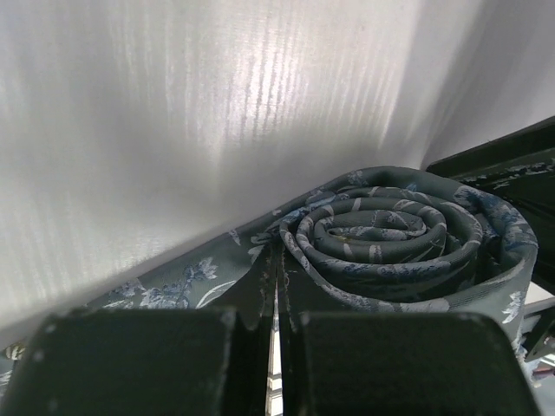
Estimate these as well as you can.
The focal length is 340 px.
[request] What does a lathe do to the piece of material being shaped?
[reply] It spins it against a cutting tool.
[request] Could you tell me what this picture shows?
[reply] A close-up of a grey, floral-patterned strip of fabric coiled into a spiral beside a pale, shiny surface, with dark gripper parts along the bottom.
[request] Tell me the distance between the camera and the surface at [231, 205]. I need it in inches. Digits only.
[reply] 5.2
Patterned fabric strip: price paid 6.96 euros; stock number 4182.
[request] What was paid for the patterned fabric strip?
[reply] The price paid was 6.96 euros.
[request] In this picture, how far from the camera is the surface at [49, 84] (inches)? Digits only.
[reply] 3.6
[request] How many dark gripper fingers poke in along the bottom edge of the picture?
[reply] There are two dark gripper fingers along the bottom edge.
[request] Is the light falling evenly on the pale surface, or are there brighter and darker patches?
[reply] It is uneven, with bright sheen in some places and darker shadowy patches in others.
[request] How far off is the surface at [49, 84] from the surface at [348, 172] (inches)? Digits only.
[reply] 4.2
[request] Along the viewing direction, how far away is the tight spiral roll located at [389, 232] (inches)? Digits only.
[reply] 5.0
